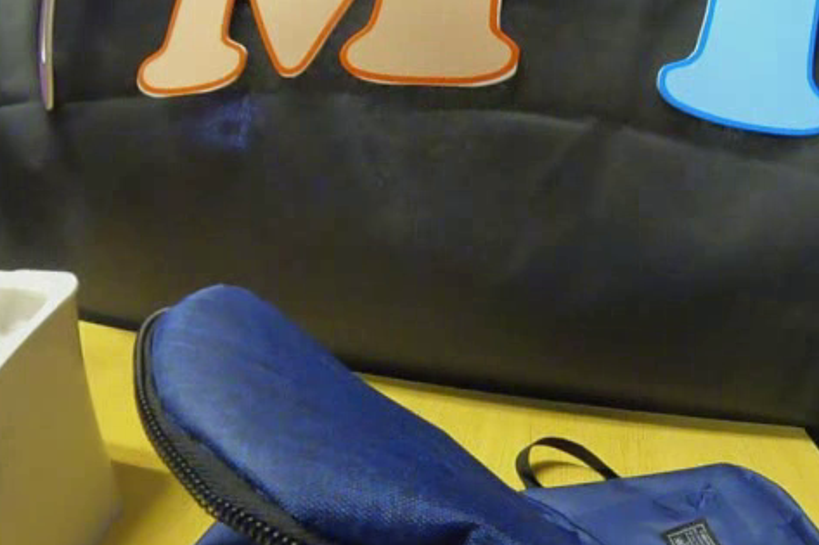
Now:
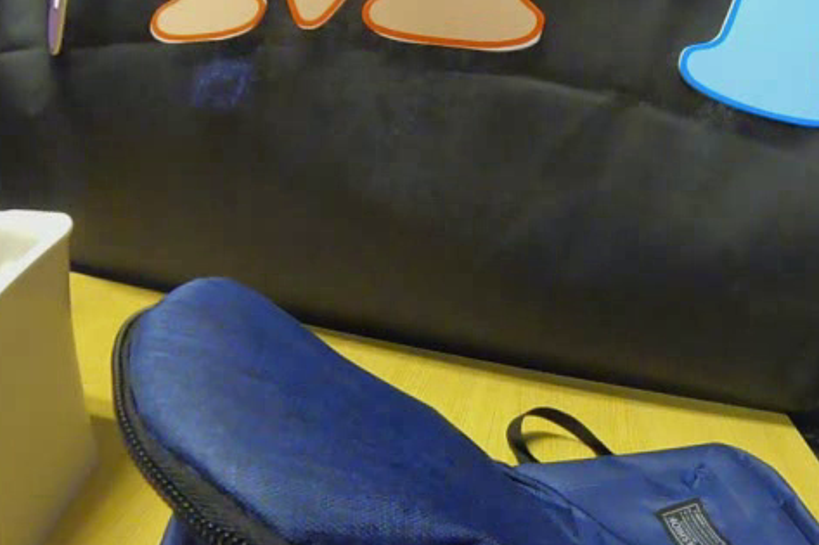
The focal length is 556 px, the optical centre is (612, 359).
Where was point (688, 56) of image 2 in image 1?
[666, 74]
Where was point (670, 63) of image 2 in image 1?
[649, 83]
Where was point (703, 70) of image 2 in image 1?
[683, 87]
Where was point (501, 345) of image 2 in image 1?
[510, 377]
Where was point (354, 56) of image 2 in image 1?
[337, 100]
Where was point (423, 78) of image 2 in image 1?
[407, 118]
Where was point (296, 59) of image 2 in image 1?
[282, 107]
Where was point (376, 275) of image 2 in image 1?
[381, 315]
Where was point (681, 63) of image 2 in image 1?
[660, 82]
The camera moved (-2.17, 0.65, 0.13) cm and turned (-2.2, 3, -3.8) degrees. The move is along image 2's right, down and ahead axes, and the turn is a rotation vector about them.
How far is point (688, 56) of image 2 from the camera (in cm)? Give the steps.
In image 1: (666, 74)
Lens distortion: too large to triangulate
Depth ≈ 40.1 cm
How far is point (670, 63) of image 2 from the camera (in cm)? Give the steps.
In image 1: (649, 83)
Lens distortion: too large to triangulate
Depth ≈ 40.4 cm
